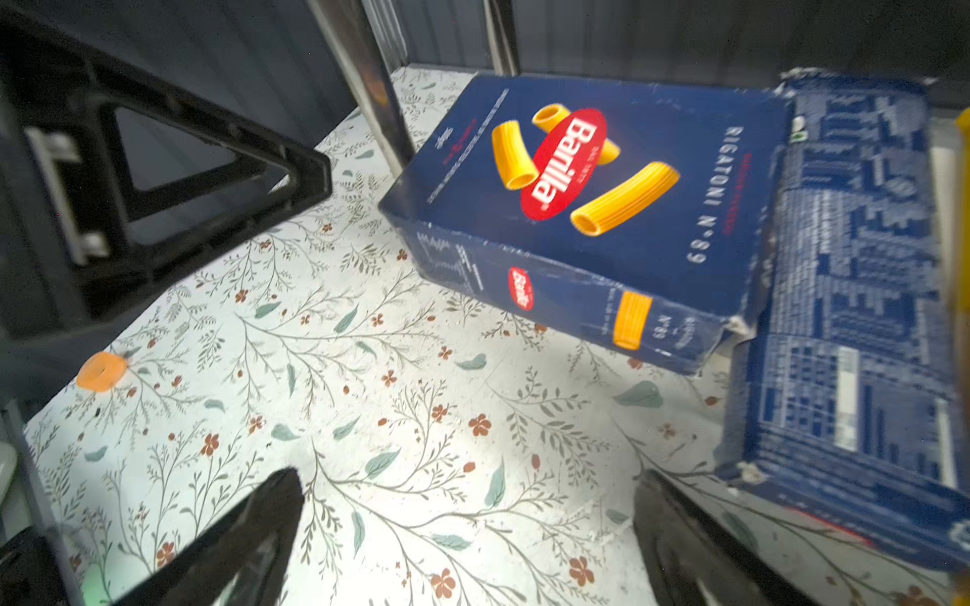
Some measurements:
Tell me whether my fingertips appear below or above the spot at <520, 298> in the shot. below
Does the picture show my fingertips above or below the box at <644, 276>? below
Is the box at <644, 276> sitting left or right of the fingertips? right
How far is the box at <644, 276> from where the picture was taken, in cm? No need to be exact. 16 centimetres
